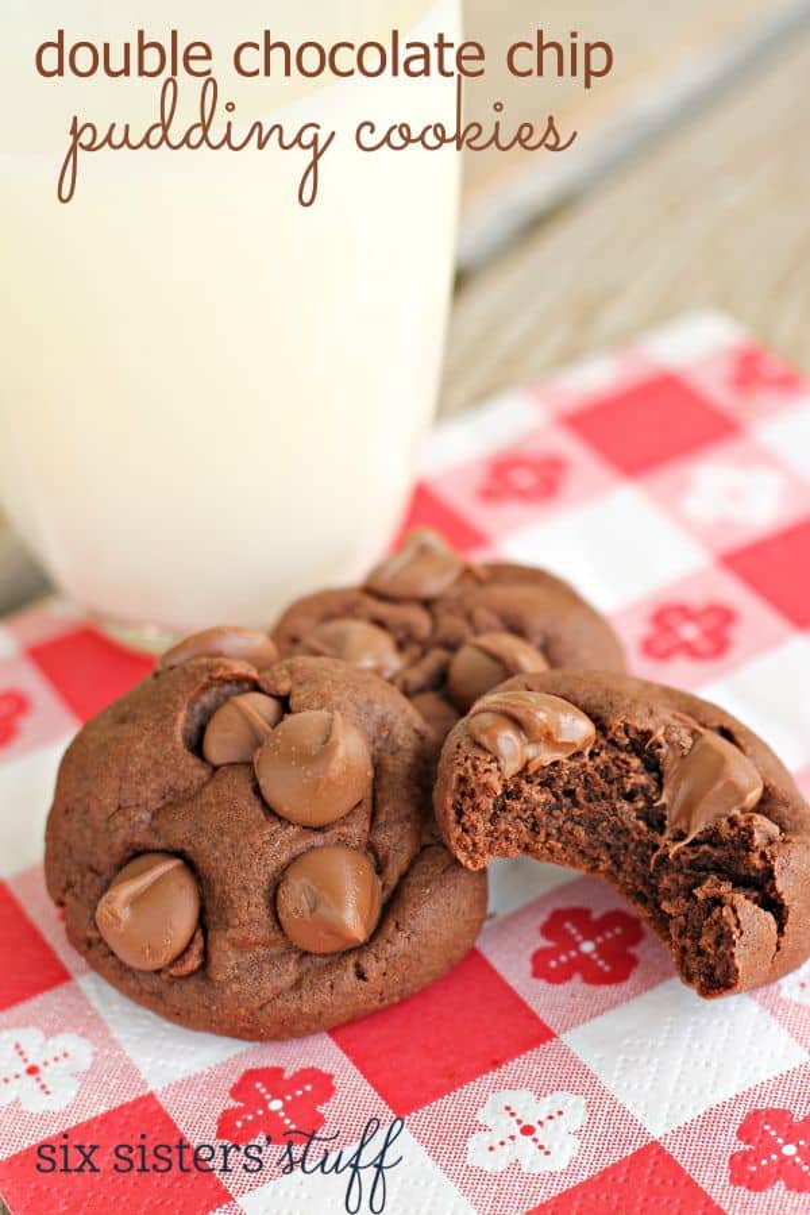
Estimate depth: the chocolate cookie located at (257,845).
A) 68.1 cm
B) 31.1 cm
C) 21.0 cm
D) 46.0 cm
B
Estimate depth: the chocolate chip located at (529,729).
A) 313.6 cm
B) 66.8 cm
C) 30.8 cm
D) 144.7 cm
C
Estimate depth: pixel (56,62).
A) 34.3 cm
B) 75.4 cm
A
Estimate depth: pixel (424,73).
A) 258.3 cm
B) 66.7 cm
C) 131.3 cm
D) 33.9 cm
D
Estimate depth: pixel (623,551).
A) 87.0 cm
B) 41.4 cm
B
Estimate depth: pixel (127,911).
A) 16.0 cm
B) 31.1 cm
B
